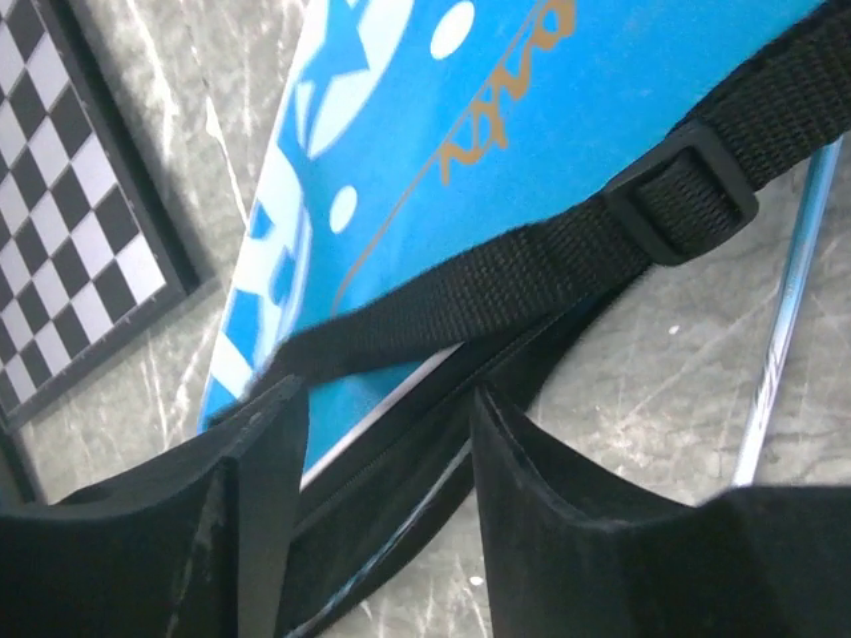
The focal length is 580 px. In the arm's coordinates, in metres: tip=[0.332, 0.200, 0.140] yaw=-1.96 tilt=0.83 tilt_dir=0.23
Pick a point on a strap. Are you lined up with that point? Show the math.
Strap: pixel (658, 226)
Where the gripper would land if it went straight down: (555, 304)
Gap right in the image ≈ 0.056 m
Gap up in the image ≈ 0.041 m
Image right, in the arm's axes = (cos(yaw), sin(yaw)) = (cos(-1.96), sin(-1.96)) = (-0.379, -0.925)
Image up, in the arm's axes = (-sin(yaw), cos(yaw)) = (0.925, -0.379)
Move = gap right × image right + gap up × image up = 0.056 × (-0.379, -0.925) + 0.041 × (0.925, -0.379) = (0.017, -0.067) m
Target = tip + move = (0.332, 0.200) + (0.017, -0.067) = (0.349, 0.133) m
Distance to move = √(0.017² + (-0.067)²) = 0.069 m
Lined up (within 0.02 m)? 0.069 ≥ 0.02, so no
